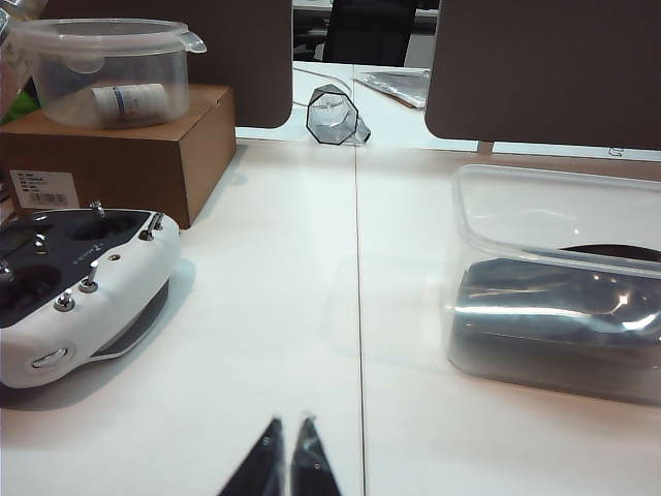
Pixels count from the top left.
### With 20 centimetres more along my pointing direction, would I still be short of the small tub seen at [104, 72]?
Yes

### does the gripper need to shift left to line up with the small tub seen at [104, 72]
Yes

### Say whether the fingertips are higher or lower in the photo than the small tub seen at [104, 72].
Lower

